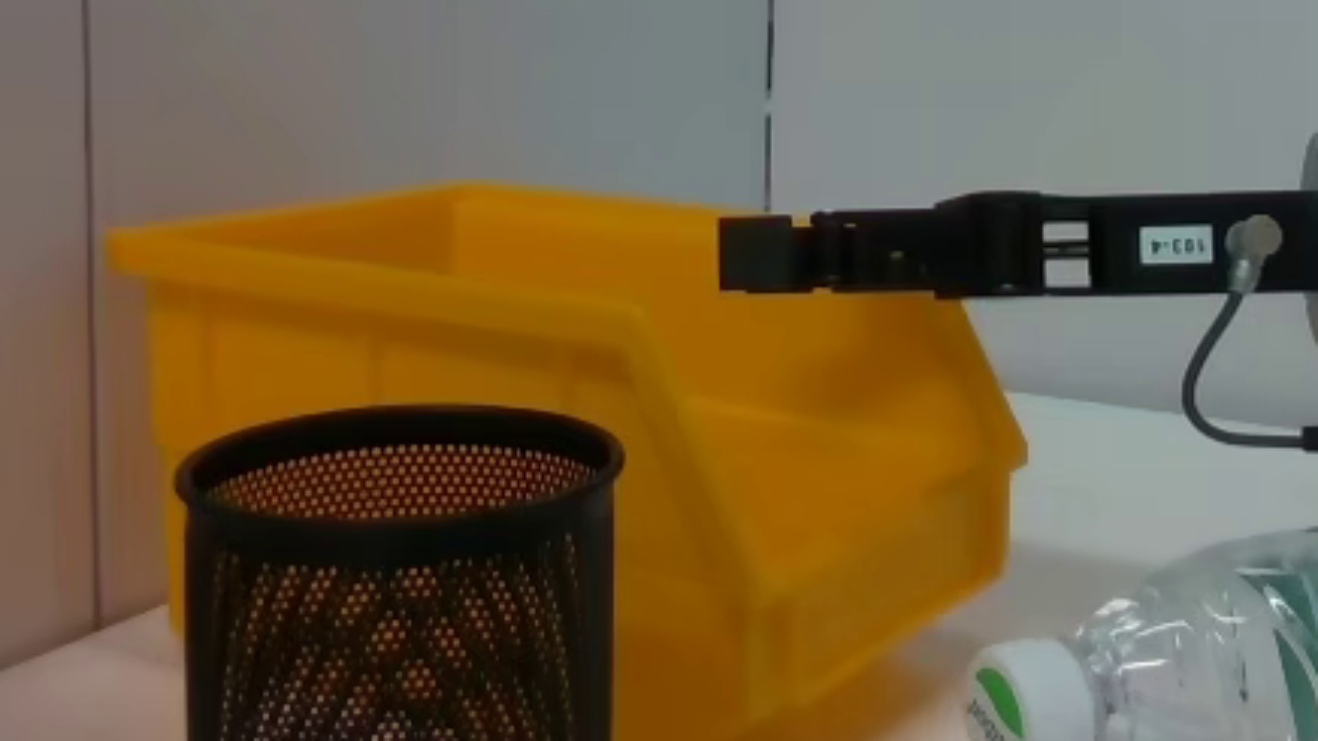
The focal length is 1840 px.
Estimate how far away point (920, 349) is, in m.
0.537
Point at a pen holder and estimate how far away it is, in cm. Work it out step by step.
Pixel: (400, 633)
Edge pixels: (182, 629), (612, 629)
Size in the image = 612 - 182 = 430 px
True size ≈ 7.7 cm
Depth = focal length * true size / size in the image = 1840 * 7.7 / 430 = 32.9 cm
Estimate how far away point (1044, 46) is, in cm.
84.7
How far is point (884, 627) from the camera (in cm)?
46.6
